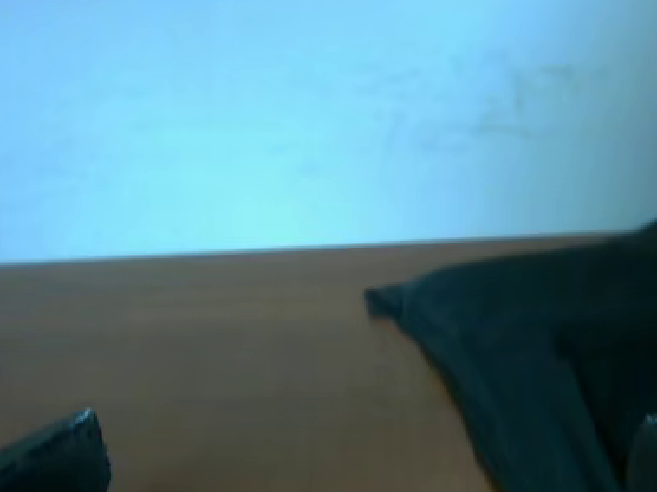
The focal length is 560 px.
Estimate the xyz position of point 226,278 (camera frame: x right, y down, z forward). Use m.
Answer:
(-0.113, 0.035, 0.641)

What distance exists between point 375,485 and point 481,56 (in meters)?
0.428

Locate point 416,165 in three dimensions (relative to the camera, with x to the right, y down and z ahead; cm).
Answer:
(10.1, -9.1, 63.0)

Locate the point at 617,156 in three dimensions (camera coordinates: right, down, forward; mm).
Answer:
(326, -101, 608)

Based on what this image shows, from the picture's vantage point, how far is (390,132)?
61.5cm

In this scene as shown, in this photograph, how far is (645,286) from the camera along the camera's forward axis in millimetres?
522

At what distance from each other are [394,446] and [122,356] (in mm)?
273

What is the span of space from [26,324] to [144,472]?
0.278m

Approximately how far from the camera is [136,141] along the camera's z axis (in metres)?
0.640

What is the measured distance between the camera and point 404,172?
634 mm

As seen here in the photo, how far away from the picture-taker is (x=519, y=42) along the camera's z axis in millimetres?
561

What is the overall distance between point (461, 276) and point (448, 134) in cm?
16.1

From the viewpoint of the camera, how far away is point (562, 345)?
0.459 metres

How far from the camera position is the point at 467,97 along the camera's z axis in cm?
59.1

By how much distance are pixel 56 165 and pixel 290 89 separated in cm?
28.5

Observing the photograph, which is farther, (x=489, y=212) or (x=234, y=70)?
(x=489, y=212)

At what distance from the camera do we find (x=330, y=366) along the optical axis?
0.481 metres

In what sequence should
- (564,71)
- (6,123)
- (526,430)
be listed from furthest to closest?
(6,123) → (564,71) → (526,430)

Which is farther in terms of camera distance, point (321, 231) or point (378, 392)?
point (321, 231)

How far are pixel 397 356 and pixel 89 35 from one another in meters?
0.450

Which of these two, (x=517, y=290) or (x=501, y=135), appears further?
(x=501, y=135)

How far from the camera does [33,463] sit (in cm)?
7.8

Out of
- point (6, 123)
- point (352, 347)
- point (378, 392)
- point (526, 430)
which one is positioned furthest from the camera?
point (6, 123)
